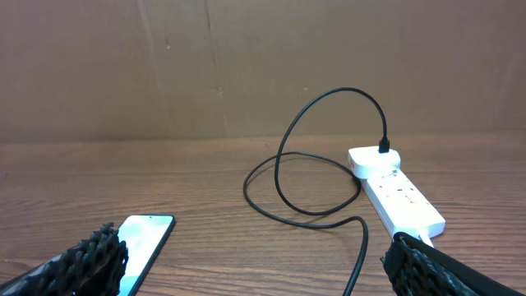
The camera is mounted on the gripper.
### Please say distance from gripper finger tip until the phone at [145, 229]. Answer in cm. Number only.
31.9

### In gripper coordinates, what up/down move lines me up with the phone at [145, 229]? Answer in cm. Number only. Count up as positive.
-18.1

